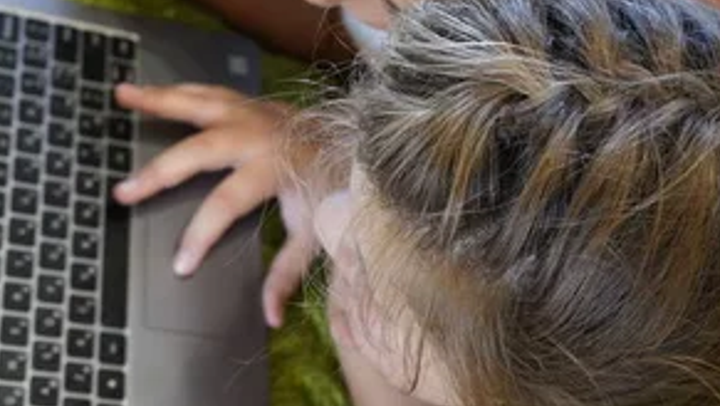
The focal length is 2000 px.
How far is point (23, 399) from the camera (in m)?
1.07
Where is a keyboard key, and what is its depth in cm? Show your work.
Pixel: (115, 261)
Edges: (115, 328), (117, 181)
Apparent size = √((117 - 115)² + (328 - 181)²) = 147 px
Actual size ≈ 8.3 cm
Distance = focal length · actual size / apparent size = 2000 · 8.3 / 147 = 112.9 cm
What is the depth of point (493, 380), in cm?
93.7
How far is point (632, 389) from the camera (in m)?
0.92
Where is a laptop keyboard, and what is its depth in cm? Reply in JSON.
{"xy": [40, 253], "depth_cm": 111.9}
